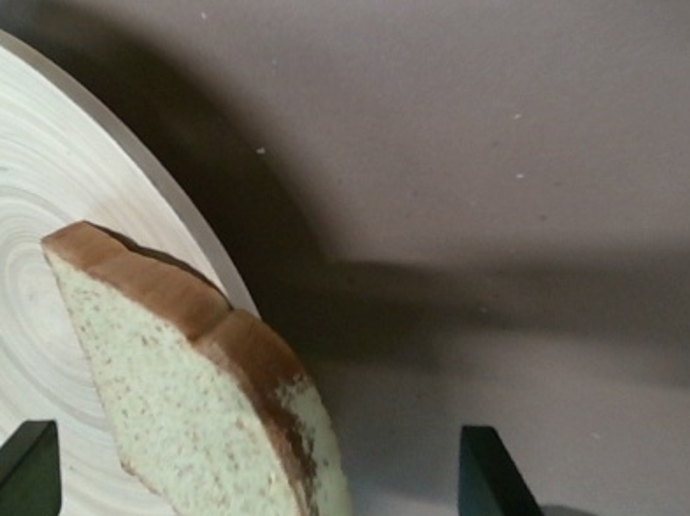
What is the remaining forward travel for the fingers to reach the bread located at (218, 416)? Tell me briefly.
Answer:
26 millimeters along the approach axis.
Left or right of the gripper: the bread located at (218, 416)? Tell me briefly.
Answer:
Pretty sure it's left.
